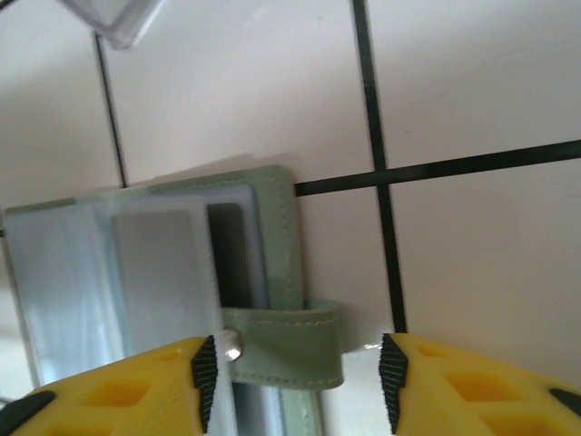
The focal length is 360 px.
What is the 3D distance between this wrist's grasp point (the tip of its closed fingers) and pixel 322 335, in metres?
0.011

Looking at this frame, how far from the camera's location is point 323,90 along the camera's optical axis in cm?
10.0

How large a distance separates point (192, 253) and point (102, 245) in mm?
52

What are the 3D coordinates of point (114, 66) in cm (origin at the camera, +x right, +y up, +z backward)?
(-6.6, 5.8, -13.3)

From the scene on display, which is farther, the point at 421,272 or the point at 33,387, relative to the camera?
the point at 33,387

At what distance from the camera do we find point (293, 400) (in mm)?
120

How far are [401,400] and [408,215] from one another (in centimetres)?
4.5

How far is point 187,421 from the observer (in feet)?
0.237

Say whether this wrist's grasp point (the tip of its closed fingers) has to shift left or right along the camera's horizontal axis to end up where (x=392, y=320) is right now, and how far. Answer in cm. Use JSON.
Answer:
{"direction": "right", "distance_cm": 2.7}

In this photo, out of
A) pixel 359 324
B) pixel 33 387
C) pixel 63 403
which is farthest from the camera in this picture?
pixel 33 387

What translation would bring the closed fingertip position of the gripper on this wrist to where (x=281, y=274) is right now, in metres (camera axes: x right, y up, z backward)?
(-0.005, 0.018, -0.021)

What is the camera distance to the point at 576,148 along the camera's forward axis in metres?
0.077

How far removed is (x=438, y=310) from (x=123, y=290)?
0.121m

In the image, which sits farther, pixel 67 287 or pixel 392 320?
pixel 67 287

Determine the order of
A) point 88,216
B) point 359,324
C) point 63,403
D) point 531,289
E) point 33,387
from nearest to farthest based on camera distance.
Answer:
point 63,403 < point 531,289 < point 359,324 < point 88,216 < point 33,387

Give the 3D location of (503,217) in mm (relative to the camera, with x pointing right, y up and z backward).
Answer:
(51, 1, -85)

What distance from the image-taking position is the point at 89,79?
0.462ft

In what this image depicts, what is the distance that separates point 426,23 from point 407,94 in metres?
0.017

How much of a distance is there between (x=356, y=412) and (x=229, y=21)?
127 millimetres

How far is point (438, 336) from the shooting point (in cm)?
9.6

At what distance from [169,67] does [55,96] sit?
2.56 inches

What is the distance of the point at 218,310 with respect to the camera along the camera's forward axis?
117 mm

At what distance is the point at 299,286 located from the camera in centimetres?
11.1

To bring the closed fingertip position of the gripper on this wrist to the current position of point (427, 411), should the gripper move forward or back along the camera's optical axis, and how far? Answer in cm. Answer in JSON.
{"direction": "back", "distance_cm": 3.0}

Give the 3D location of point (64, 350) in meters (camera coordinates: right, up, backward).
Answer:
(-0.112, -0.063, -0.176)

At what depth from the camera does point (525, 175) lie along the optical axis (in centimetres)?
8.2

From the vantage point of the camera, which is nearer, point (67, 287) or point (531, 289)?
point (531, 289)
